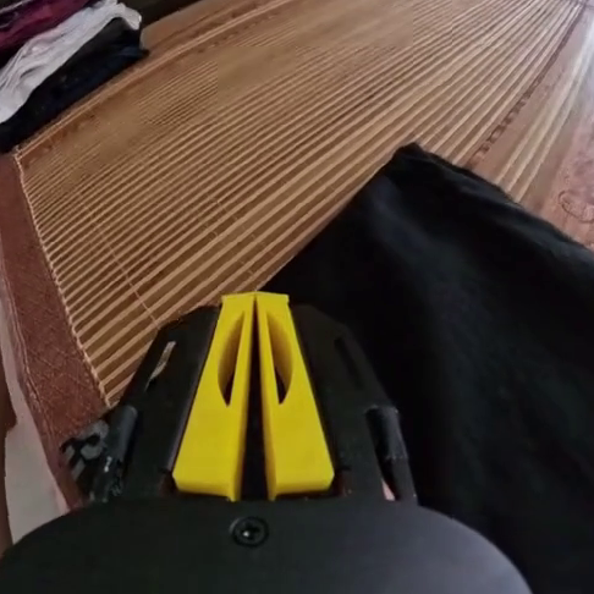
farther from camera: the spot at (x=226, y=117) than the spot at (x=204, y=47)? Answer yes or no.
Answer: no
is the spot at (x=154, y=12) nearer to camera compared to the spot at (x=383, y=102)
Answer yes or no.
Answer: no
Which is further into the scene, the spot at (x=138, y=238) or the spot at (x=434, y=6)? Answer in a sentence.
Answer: The farther one is the spot at (x=434, y=6).
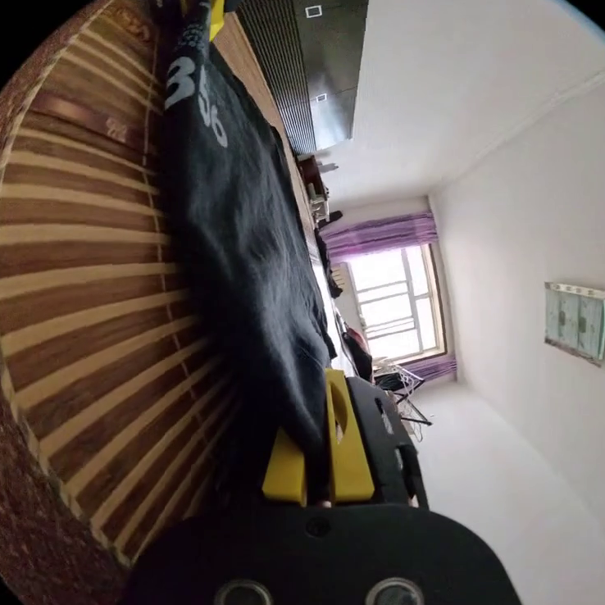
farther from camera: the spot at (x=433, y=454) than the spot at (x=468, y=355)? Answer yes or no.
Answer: no
